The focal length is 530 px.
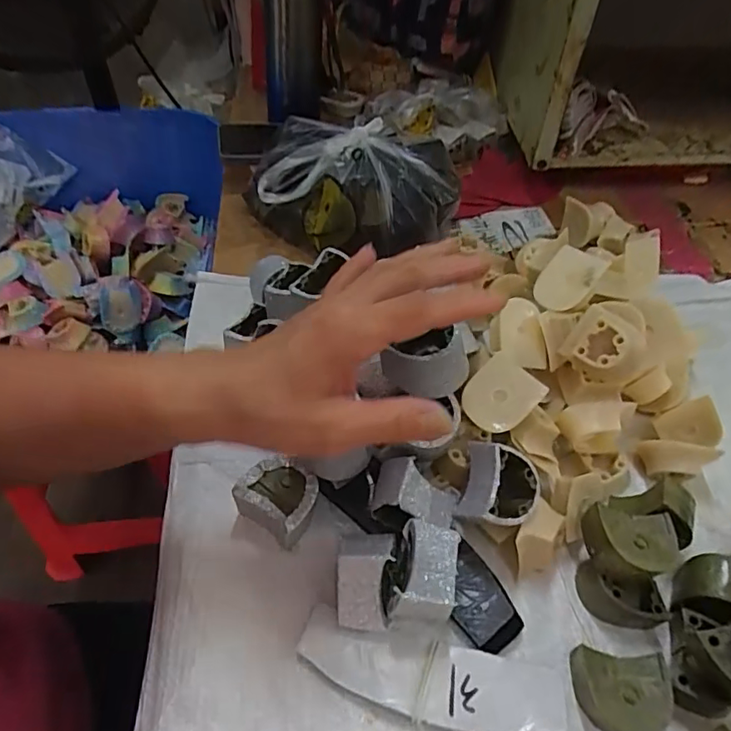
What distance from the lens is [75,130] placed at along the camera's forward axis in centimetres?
85.0

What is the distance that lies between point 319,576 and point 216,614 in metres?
0.065

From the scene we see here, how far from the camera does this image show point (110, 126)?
0.845m

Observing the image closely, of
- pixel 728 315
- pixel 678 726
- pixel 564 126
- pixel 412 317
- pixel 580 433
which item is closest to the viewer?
pixel 412 317

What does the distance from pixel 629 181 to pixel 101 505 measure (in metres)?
0.873

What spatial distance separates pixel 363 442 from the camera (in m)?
0.251

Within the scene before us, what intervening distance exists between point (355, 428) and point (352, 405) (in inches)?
0.46

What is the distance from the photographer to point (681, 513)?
1.094 ft

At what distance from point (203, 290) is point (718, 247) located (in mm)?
533

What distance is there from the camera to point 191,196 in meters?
0.863

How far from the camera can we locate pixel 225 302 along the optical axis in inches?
20.62

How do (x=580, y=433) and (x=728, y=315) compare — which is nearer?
(x=580, y=433)

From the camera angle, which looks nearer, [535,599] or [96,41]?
[535,599]

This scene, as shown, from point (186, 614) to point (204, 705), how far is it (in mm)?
52

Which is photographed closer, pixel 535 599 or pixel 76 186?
pixel 535 599

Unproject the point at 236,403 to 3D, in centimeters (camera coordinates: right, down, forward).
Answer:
(-6.0, 1.8, 24.7)

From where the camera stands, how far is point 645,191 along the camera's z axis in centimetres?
60.1

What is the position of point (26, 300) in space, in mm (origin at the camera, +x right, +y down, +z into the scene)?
(-389, -74, 612)

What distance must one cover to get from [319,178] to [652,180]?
0.387 metres

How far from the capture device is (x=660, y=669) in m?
0.290

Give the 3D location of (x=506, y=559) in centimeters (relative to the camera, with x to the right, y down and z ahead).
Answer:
(9.1, 12.5, 34.5)

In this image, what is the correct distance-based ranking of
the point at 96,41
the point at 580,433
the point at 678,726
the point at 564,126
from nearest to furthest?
1. the point at 678,726
2. the point at 580,433
3. the point at 564,126
4. the point at 96,41

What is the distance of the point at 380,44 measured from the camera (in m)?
0.675
